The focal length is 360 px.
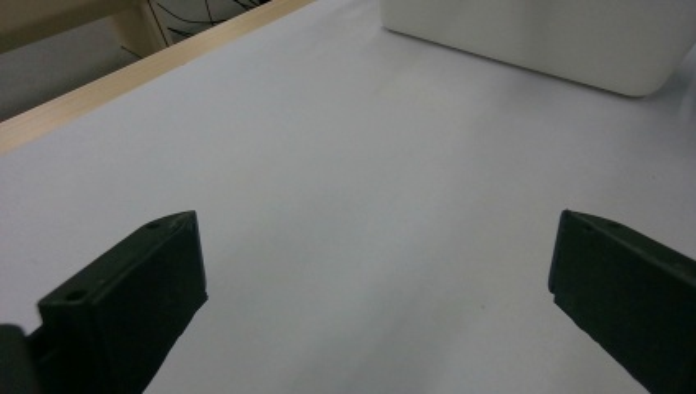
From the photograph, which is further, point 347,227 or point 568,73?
point 568,73

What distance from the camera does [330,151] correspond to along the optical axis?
0.896ft

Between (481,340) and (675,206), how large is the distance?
164mm

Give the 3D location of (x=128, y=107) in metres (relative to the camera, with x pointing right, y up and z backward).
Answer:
(-0.201, 0.082, -0.324)

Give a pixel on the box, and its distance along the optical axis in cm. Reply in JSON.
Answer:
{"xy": [532, 33], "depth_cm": 30.4}

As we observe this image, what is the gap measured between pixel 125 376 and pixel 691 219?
0.975 feet

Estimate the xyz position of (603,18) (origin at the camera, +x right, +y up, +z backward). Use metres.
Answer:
(0.194, 0.136, -0.269)

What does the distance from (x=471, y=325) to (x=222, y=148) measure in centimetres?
21.7

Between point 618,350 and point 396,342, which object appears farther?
point 396,342

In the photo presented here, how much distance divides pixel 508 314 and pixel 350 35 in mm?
337

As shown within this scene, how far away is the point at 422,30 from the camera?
0.364 meters

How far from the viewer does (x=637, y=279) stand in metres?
0.069

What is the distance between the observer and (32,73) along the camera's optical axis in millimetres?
1728

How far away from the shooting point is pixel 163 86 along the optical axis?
0.346 m

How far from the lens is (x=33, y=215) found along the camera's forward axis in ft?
0.788

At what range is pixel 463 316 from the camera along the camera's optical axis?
185 mm

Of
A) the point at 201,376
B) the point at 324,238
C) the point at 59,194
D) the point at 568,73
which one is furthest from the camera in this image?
the point at 568,73

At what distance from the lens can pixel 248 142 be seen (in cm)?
28.5
